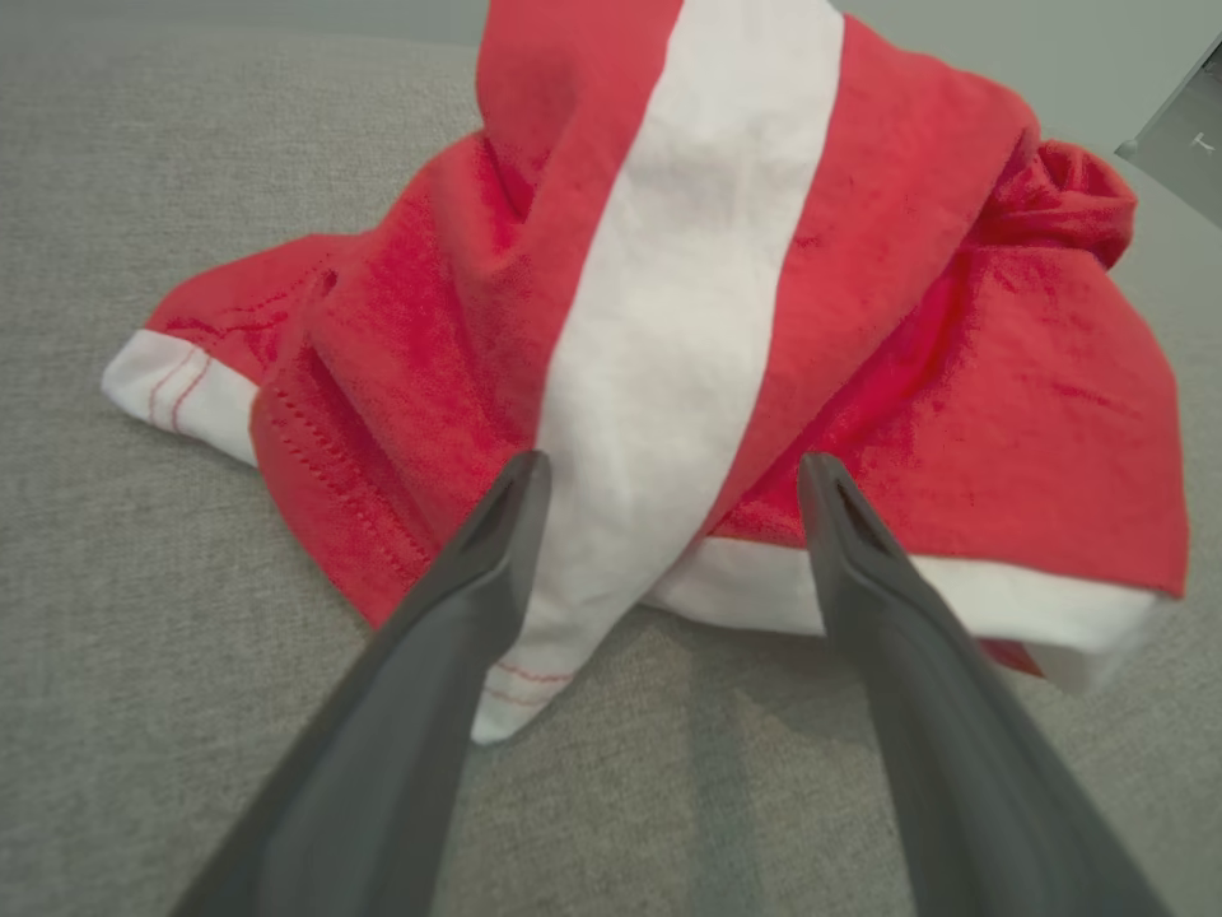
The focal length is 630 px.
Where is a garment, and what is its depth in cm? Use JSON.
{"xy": [752, 252], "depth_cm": 11.6}
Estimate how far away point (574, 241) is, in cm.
10.3
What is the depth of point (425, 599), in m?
0.074
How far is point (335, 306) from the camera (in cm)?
11.3
